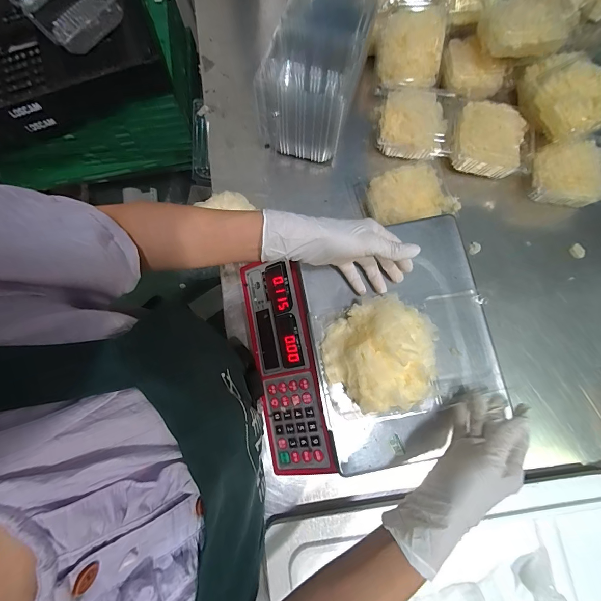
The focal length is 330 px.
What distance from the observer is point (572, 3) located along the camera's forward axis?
53.1 cm

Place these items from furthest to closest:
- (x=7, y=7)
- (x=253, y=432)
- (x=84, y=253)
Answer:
(x=7, y=7) > (x=253, y=432) > (x=84, y=253)

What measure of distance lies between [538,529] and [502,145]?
548 millimetres

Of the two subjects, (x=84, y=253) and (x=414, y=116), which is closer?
(x=84, y=253)

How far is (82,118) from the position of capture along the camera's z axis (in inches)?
29.22

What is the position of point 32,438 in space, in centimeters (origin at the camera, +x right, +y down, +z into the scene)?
(-12.3, 6.4, 15.2)

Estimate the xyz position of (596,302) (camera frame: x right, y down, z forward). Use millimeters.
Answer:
(468, 3, 521)

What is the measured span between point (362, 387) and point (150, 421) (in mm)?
214

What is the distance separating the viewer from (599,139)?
518mm

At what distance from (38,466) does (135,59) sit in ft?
2.584

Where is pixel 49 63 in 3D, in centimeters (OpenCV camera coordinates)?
(-51.7, -48.6, 67.7)

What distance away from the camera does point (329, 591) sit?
0.968 feet

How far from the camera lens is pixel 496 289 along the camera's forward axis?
1.769ft

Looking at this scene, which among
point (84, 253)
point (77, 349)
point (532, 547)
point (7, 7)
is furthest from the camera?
point (7, 7)

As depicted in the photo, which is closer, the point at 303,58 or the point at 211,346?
the point at 211,346

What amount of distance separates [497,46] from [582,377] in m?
0.528

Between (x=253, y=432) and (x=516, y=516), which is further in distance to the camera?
(x=516, y=516)

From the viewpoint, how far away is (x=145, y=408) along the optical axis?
20.6 cm

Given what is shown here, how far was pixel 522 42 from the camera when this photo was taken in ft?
1.602

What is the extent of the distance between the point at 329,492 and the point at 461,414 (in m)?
0.231

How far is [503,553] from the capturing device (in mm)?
436

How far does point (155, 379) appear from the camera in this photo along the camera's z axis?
0.709 feet

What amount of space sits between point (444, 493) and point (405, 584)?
7.9 centimetres
